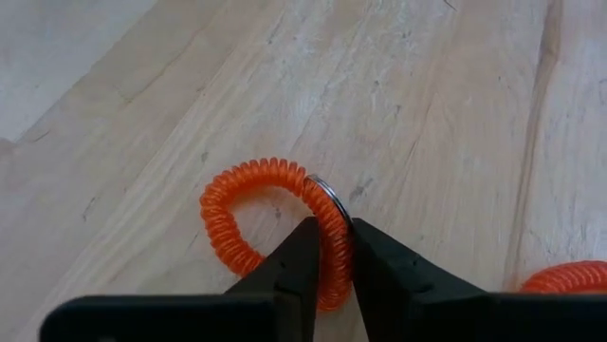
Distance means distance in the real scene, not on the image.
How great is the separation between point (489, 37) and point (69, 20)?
20.8cm

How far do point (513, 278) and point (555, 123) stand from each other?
83 millimetres

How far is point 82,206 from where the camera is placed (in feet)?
0.351

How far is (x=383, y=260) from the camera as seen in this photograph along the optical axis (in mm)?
72

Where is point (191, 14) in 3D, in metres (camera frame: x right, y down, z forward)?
(-0.055, -0.076, 0.146)

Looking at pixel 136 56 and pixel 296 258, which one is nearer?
pixel 296 258

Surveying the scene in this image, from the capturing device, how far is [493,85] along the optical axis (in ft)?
0.499

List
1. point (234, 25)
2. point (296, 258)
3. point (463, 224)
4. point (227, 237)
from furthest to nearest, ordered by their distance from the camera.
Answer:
point (234, 25) → point (463, 224) → point (227, 237) → point (296, 258)

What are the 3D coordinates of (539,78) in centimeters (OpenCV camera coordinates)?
(12.1, -5.0, 15.8)

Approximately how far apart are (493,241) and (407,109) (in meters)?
0.066

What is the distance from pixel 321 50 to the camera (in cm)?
14.7

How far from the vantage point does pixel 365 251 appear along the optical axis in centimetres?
8.3

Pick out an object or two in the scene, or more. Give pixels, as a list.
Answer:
- metal split ring (328, 193)
- orange-red coil ring (220, 218)

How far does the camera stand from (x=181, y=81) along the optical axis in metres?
0.131

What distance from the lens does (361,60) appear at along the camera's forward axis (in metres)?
0.148

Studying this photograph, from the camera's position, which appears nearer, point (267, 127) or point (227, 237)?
point (227, 237)

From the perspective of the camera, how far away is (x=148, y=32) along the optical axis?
0.139 meters

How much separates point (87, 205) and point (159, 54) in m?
0.071
